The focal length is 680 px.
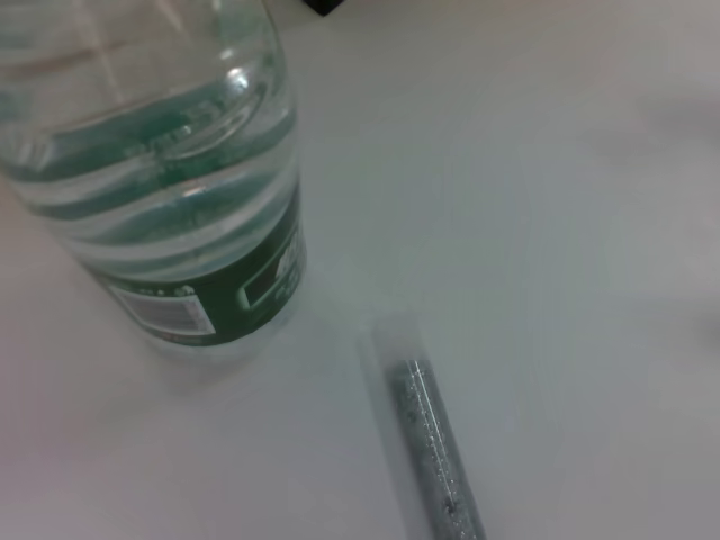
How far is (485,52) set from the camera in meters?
0.273

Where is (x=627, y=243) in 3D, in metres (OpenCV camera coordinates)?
(0.097, -0.010, 0.244)

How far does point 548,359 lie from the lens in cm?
22.8

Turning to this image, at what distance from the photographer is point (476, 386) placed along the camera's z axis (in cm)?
22.3

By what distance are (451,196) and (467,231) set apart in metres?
0.015

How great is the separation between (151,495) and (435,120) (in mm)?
164

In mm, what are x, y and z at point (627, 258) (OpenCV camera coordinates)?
(96, -5, 242)

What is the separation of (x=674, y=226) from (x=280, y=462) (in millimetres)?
160

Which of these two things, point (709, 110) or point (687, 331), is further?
point (709, 110)

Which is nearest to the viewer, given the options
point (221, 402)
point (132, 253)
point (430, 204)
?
point (132, 253)

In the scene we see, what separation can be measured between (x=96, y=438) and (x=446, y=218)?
0.137 m

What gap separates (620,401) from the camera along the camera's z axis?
22.3 cm

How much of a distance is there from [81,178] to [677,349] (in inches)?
7.68

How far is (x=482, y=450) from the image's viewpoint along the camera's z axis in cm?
21.6

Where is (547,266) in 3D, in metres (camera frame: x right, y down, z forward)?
(0.068, -0.002, 0.240)

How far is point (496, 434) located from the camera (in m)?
0.218

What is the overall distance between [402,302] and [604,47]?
0.137 metres

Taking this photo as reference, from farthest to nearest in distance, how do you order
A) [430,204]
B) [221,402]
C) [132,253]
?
[430,204] > [221,402] > [132,253]

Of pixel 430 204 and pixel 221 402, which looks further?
pixel 430 204

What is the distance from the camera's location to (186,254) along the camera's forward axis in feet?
0.472

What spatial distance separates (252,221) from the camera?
14.8 cm

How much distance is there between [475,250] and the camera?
24.1 cm
